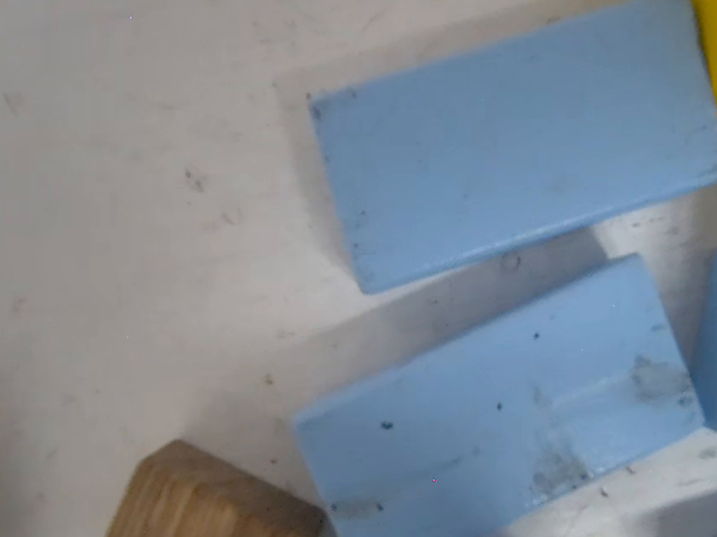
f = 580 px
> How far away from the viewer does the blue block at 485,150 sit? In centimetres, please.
Roughly 8.7 centimetres.
